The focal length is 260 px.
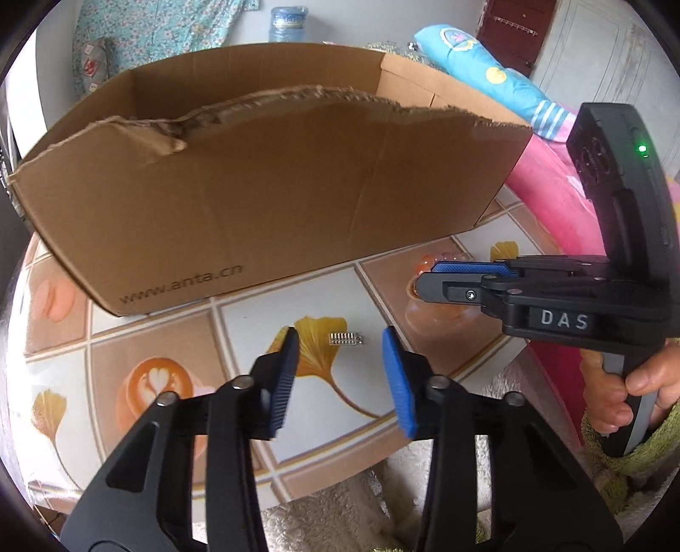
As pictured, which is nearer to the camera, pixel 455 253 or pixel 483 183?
pixel 483 183

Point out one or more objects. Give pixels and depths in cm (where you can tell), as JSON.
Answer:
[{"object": "white fluffy rug", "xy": [340, 518]}, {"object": "blue pillow", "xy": [480, 68], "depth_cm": 46.3}, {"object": "torn cardboard box", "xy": [272, 204], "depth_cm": 10.7}, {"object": "table", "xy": [255, 323], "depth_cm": 13.9}, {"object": "small silver charm", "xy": [345, 339], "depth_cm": 14.3}]

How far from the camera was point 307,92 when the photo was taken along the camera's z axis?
0.071 meters

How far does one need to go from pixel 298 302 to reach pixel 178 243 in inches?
3.03

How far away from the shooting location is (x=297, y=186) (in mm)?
105

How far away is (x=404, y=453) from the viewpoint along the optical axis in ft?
0.465

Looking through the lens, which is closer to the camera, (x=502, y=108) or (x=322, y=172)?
(x=322, y=172)

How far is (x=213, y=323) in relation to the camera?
0.134 meters

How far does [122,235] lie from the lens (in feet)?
0.259

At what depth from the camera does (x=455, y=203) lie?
0.170m

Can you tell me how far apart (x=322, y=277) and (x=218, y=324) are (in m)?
0.070

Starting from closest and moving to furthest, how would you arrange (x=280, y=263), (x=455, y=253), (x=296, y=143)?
1. (x=296, y=143)
2. (x=280, y=263)
3. (x=455, y=253)

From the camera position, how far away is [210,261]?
4.66 inches

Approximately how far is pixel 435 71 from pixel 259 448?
12.79 inches

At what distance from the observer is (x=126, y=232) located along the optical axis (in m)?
0.079

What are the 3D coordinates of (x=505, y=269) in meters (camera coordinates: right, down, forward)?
(0.102, 0.000, 0.141)

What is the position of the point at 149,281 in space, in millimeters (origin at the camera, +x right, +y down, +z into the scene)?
(-98, 6, 107)

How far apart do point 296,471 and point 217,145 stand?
140 mm
